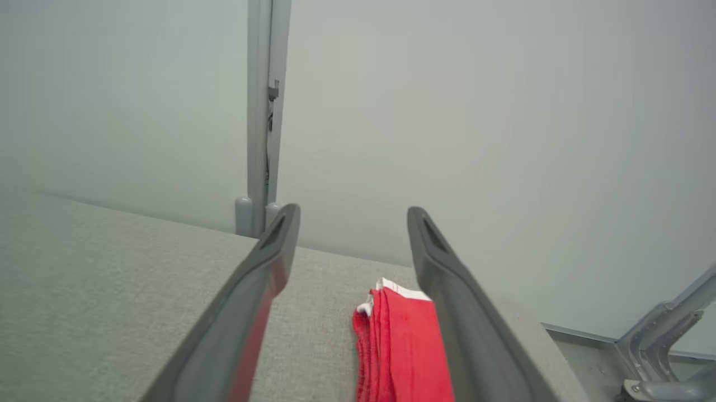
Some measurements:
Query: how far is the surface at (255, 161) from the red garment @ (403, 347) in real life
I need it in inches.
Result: roughly 18.2 inches
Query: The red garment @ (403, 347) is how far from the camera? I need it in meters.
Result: Somewhere near 0.196 meters.
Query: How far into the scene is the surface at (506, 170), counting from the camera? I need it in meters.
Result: It's about 0.500 meters away.
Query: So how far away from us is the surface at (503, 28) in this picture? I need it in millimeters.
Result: Maybe 393 millimeters.
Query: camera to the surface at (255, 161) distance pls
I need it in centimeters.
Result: The camera is 54.9 centimeters from the surface at (255, 161).
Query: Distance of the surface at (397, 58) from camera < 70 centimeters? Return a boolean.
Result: true
